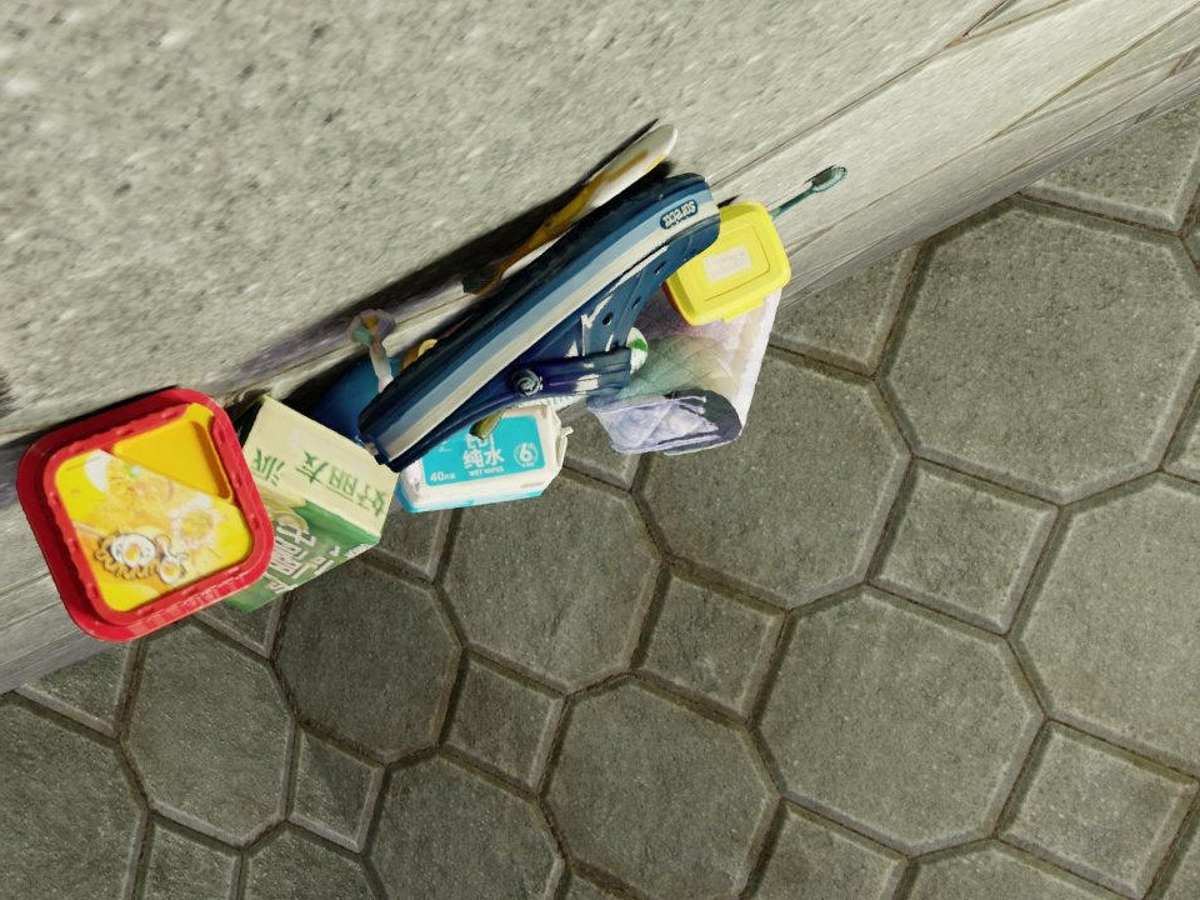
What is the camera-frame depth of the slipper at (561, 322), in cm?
65.9
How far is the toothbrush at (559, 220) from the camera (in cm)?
63.0
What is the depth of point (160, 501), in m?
0.586
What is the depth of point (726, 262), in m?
0.863
